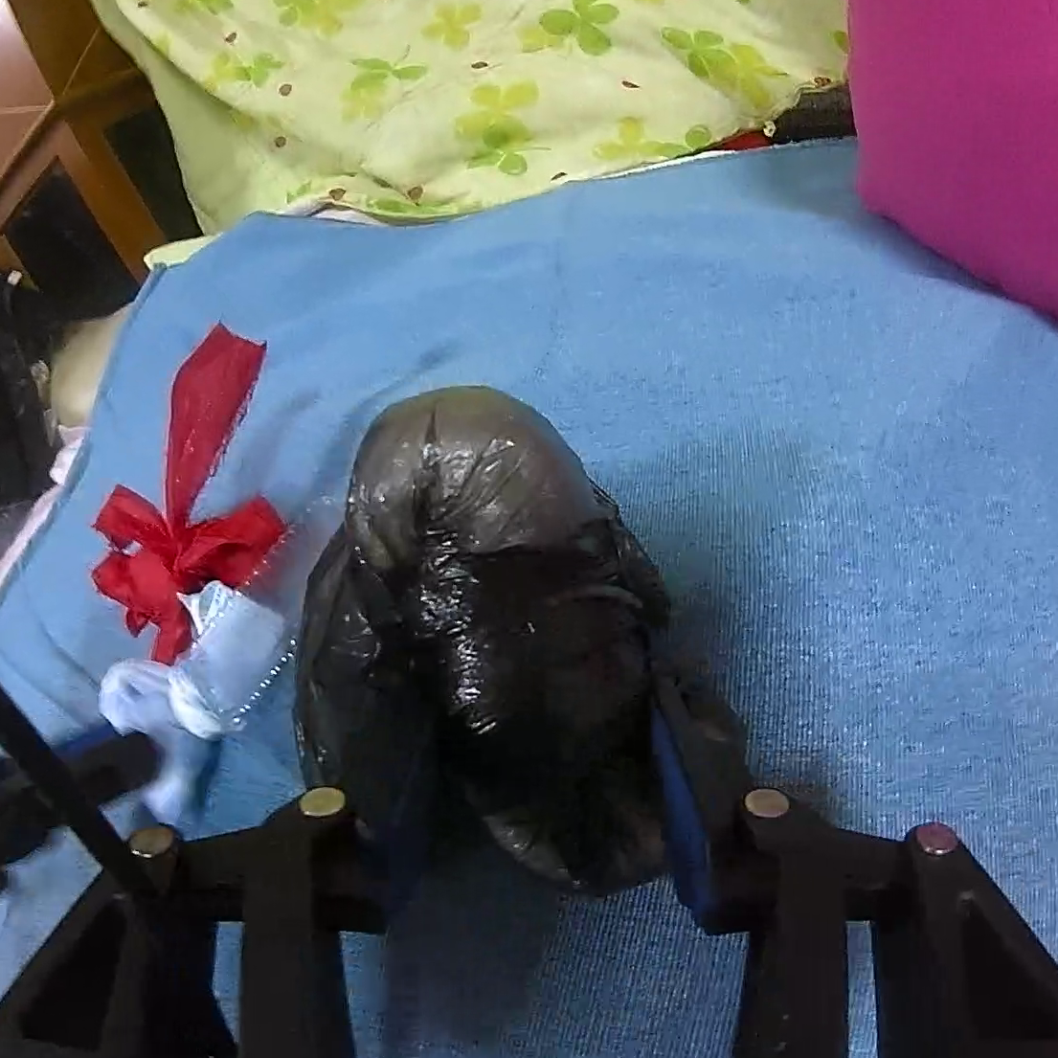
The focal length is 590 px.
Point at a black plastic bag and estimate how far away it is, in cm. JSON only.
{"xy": [481, 606], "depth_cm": 10.8}
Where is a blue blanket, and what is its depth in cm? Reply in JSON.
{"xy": [976, 580], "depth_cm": 12.4}
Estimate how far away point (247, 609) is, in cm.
17.4
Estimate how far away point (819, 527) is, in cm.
15.1
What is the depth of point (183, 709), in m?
0.155
